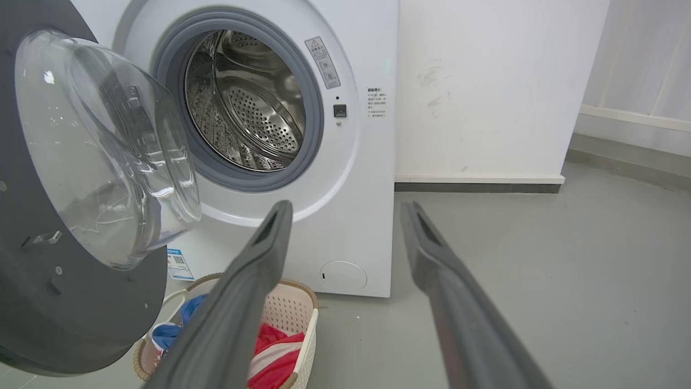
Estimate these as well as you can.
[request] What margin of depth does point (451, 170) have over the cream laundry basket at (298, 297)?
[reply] by 0.541 metres
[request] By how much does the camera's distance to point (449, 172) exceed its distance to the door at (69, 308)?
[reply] The gap is 0.925 metres.
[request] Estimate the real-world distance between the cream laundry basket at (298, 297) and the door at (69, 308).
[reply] Around 0.419 metres.
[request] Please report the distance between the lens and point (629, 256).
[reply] It's 0.786 metres away.
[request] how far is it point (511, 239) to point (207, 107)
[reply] Roughly 1.041 metres in a straight line.
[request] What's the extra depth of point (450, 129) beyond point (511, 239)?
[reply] About 0.157 metres.
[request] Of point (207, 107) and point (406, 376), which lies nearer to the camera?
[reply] Looks like point (406, 376).
